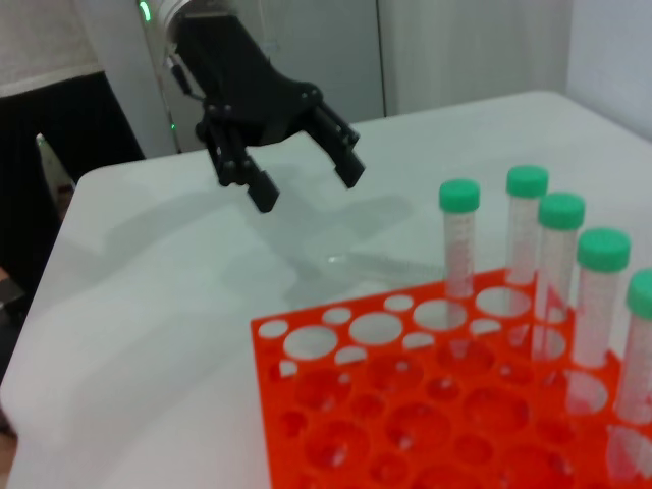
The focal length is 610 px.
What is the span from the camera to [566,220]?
10.85 inches

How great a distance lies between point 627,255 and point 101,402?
1.008 ft

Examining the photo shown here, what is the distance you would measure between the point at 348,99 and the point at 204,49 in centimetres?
159.5

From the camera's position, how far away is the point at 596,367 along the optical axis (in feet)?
0.92

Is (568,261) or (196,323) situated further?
(196,323)

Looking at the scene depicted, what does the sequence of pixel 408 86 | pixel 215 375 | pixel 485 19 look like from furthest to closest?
pixel 408 86, pixel 485 19, pixel 215 375

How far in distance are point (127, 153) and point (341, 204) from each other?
89.9 centimetres

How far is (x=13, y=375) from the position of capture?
414 millimetres

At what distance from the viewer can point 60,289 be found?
50.0 cm

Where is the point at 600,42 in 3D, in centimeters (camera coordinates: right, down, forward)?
(30.5, -23.3, 70.9)

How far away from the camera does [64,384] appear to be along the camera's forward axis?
401mm

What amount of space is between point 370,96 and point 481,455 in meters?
1.78

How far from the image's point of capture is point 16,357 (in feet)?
1.41

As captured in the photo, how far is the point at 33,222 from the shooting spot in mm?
1322

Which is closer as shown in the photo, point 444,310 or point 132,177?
point 444,310

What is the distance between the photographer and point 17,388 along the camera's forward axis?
1.316 ft

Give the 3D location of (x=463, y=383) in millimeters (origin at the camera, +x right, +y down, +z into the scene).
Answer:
(60, 64, 288)

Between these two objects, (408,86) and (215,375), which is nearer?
(215,375)

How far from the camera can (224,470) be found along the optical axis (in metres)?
0.33

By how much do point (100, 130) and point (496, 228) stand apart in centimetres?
100.6

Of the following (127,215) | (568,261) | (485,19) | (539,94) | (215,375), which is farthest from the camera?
(485,19)

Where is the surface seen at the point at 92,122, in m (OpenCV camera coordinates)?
(-0.490, -0.252, 1.266)

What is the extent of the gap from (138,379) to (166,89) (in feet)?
4.93
